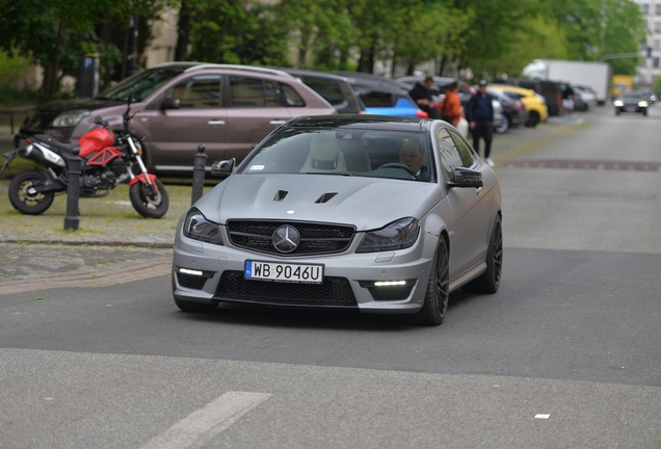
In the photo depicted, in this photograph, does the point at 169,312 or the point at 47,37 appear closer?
the point at 169,312

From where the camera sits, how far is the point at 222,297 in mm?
8219

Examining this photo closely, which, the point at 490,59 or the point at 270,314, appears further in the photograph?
the point at 490,59

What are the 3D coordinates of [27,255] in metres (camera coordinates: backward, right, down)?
(-11.45, -2.72, 0.28)

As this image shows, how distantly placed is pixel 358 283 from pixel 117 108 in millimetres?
10838

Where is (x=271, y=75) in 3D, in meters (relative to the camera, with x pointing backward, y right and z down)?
(-19.62, -0.90, -2.30)

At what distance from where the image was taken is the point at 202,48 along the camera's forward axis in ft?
116

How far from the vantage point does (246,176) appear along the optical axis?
29.8 ft

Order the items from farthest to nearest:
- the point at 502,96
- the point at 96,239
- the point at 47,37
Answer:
the point at 502,96 → the point at 47,37 → the point at 96,239

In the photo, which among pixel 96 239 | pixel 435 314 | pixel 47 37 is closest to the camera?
pixel 435 314

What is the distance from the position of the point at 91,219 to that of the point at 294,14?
1958 centimetres

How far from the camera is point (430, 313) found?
8359mm

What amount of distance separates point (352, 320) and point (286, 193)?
100 cm

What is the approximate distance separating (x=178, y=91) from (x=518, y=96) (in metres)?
33.3

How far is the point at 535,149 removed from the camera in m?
36.7

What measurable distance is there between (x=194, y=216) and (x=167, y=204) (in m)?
6.39

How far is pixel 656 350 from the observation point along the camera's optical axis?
7832mm

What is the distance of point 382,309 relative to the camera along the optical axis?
809 cm

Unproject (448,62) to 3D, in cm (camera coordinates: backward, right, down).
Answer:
(-6862, 635, -870)

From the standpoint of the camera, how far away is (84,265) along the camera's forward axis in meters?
11.2

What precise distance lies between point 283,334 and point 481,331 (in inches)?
53.3

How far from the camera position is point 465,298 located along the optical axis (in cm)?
1012

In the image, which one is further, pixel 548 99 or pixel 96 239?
pixel 548 99
